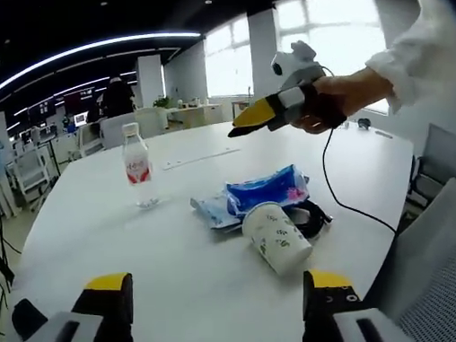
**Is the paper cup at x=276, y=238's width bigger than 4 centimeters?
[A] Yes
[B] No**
A

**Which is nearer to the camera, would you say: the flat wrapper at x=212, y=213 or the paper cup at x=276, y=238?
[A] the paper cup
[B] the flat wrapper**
A

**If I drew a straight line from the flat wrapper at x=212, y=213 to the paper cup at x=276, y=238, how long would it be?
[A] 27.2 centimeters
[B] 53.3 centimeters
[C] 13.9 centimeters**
C

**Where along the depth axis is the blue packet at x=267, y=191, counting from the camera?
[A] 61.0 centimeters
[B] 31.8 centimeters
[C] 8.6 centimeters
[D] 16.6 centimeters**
B

